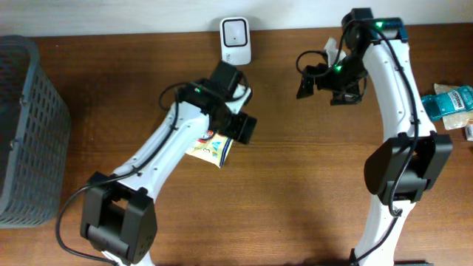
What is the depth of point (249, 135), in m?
0.75
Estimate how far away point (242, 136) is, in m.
0.76
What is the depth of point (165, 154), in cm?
49.2
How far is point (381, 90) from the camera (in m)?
0.56
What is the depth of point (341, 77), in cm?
70.9
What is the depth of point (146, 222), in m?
0.45
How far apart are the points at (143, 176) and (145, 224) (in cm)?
6.3
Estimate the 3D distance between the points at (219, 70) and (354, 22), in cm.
29.0
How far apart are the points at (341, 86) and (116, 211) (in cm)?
51.1
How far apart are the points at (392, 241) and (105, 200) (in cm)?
50.3
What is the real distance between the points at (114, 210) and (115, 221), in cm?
1.9
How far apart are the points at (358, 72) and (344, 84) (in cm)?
4.6
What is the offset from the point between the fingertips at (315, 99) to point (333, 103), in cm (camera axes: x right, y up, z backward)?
4.7, -1.1, -0.4
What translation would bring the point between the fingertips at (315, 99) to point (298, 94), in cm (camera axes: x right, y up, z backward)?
-4.5, 1.0, 2.8
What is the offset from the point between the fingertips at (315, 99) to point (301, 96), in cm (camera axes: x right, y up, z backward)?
-4.3, 0.2, 4.6
